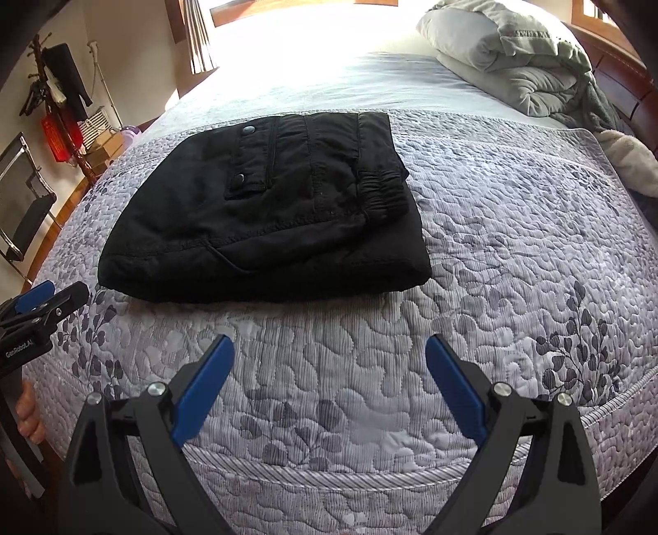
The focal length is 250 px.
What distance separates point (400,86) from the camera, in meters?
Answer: 0.592 m
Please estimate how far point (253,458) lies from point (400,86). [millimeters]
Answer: 874 mm
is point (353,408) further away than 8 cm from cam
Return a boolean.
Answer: True
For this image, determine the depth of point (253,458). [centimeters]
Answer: 15.5 cm
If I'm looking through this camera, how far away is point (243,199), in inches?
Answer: 8.5 in
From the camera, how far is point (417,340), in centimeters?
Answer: 19.7 cm
